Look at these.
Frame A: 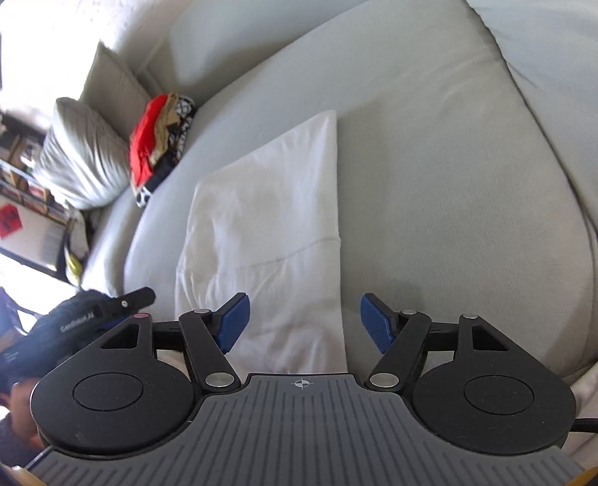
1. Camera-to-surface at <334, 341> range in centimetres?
about 19 centimeters
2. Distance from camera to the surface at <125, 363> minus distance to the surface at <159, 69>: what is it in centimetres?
about -60 centimeters
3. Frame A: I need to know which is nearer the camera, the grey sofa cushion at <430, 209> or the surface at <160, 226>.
the grey sofa cushion at <430, 209>
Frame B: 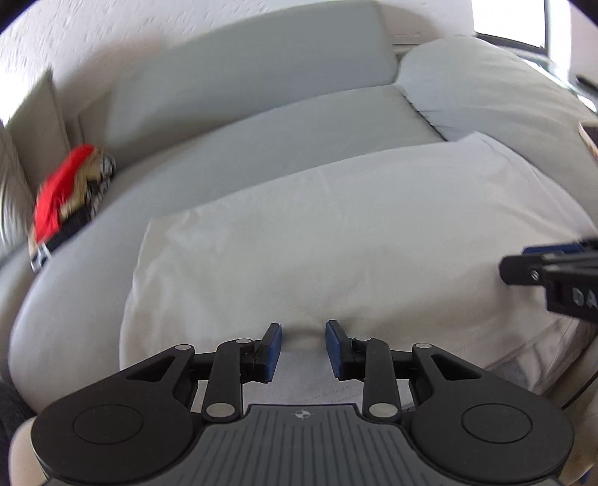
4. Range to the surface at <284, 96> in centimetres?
about 54 centimeters
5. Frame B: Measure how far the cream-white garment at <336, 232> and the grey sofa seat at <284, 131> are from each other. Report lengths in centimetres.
about 28 centimeters
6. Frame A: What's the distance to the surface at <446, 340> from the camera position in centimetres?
about 8 centimeters
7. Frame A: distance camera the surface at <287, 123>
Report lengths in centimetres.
about 39 centimeters
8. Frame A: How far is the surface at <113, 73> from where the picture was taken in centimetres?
about 62 centimeters
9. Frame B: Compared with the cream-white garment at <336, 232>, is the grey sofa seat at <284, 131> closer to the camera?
no
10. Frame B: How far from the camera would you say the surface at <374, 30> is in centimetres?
about 45 centimeters
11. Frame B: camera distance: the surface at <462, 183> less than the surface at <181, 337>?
no
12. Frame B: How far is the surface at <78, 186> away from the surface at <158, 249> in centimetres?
about 37 centimeters
